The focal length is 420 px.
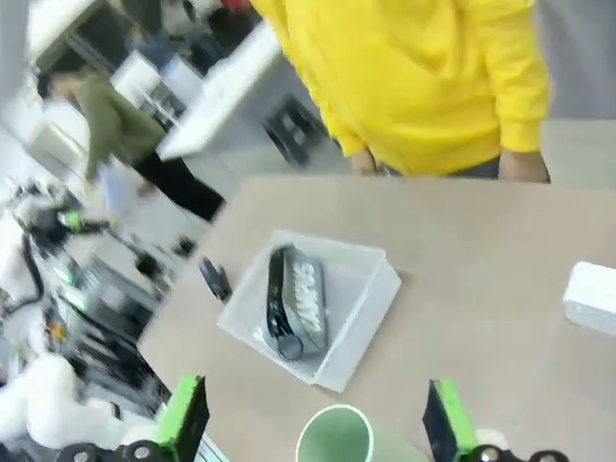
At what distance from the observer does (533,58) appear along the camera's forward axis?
1.712 feet

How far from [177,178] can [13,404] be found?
177.8 centimetres

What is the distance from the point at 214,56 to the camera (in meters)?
4.076

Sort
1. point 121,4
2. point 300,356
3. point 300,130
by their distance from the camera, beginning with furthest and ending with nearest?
point 121,4 → point 300,130 → point 300,356

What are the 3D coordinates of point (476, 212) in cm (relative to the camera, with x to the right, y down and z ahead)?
(25.7, -3.0, 60.7)

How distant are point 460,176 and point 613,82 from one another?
4.587 ft

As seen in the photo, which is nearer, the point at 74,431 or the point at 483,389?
the point at 483,389

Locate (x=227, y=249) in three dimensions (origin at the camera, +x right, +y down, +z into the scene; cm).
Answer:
(-20.1, 4.6, 103.9)

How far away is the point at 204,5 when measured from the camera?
13.060ft

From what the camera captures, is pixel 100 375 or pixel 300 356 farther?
pixel 100 375

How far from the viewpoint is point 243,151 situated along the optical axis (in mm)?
3569

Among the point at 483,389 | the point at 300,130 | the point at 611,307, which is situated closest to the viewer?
the point at 611,307

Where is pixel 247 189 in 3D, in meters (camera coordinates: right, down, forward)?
(-0.170, -0.118, 1.167)

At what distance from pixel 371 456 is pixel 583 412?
23.9cm

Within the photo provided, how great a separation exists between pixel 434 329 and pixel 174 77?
422.5cm

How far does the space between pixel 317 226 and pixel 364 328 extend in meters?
0.308

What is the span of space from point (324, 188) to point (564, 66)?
5.384ft

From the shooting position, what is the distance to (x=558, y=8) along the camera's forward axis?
77.07 inches

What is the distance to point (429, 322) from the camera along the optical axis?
0.551 meters

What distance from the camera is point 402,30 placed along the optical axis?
55.8cm

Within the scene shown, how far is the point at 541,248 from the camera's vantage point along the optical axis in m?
0.501

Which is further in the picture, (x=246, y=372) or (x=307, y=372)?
(x=246, y=372)

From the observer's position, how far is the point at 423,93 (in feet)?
2.041
